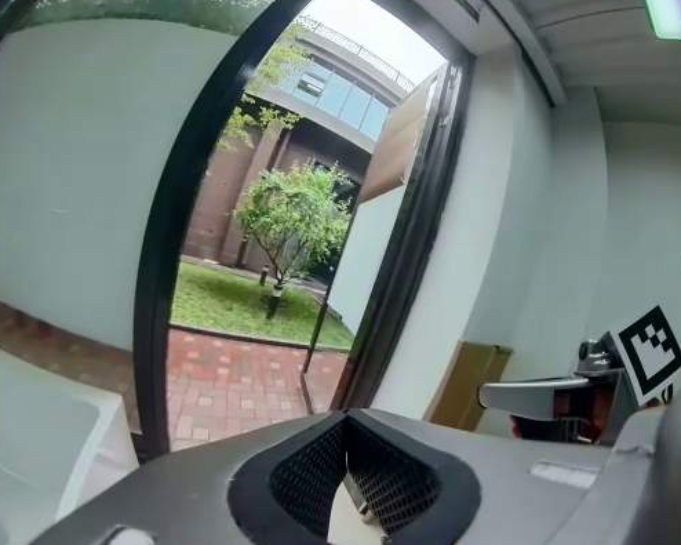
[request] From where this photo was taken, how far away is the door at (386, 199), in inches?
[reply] About 45.5 in.
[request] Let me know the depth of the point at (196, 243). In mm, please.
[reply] About 6112 mm.
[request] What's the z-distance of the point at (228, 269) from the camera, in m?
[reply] About 5.869 m.
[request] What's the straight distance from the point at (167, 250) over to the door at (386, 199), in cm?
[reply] About 105.9 cm.
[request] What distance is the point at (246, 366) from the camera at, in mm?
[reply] About 1694 mm.
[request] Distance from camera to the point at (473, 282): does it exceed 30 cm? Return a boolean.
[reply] True
